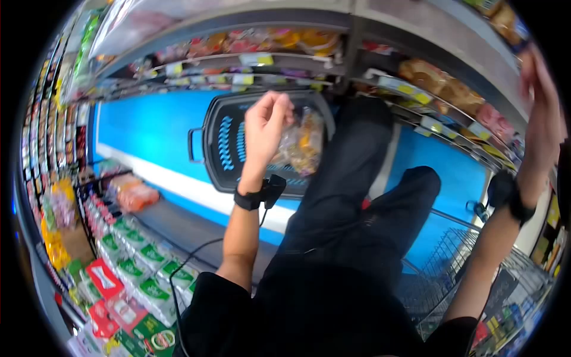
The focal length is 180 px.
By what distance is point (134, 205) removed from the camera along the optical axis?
978 millimetres

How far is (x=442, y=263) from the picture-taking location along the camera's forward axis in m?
0.416

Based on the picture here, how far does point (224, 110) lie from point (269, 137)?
1.752 ft

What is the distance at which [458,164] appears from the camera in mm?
665

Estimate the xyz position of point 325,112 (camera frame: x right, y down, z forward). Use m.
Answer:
(0.099, -0.231, 0.548)

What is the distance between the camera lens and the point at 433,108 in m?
0.342

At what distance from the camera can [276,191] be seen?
347 mm

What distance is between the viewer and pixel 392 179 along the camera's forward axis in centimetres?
85.9

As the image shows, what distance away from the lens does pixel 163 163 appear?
1.529m

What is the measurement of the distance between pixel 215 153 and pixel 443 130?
2.881ft

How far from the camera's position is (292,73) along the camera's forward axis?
52.3 centimetres

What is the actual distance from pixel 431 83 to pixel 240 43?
1.504ft

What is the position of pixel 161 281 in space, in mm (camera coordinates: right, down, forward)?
(-642, 468, 613)

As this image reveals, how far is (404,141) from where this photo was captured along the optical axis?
0.760 m

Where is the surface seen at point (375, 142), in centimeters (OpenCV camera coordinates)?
(18.9, -9.8, 39.0)
